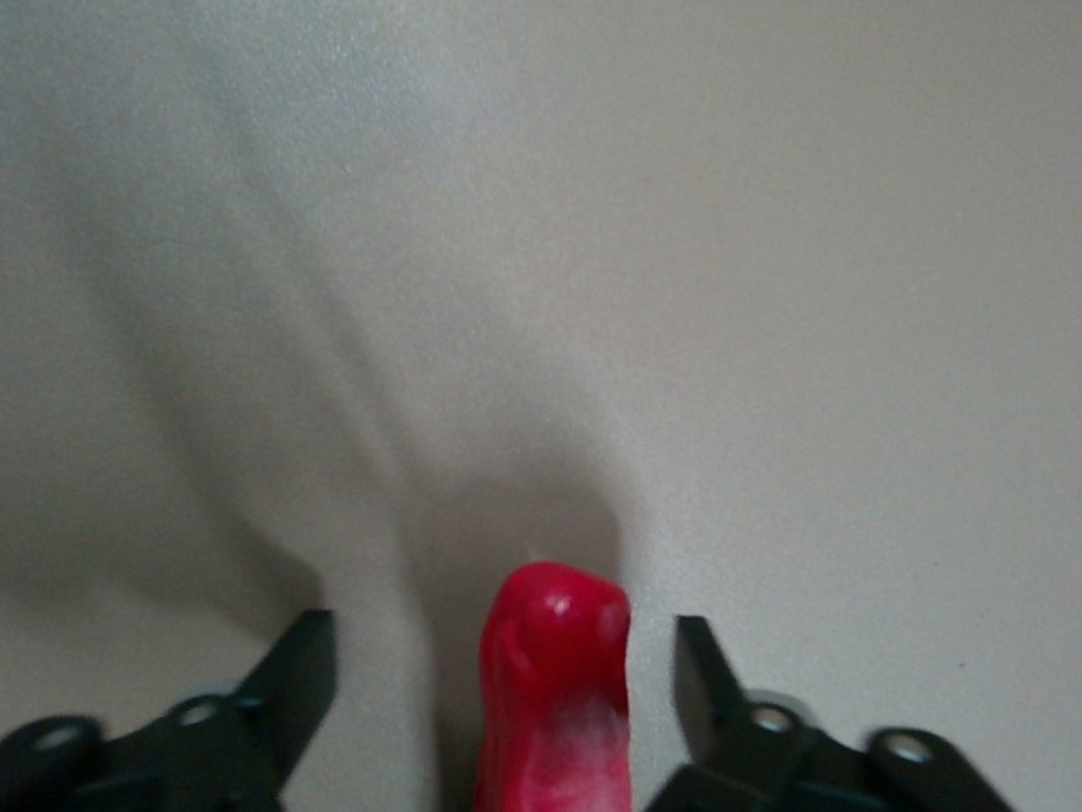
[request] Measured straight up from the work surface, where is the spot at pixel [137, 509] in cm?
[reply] 0 cm
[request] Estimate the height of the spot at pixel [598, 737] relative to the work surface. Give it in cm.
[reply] 4 cm
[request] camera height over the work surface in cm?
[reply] 15 cm
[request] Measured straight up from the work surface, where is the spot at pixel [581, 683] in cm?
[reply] 4 cm
